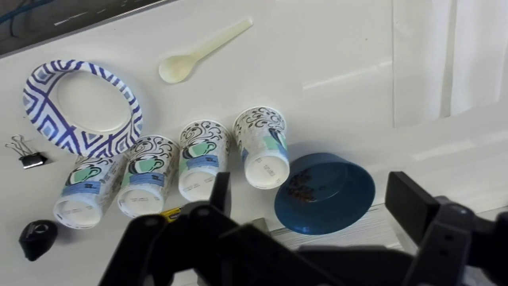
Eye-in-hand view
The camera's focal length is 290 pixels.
in camera coordinates (x right, y down, z forward), what is the position of the binder clip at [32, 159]? use centimetres.
Answer: -36.1, 2.3, 47.1
Provide the 3D position vector of the cup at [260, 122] in the camera's frame, axes x right, y down, z forward, in centimetres.
Answer: 0.6, -3.3, 42.6
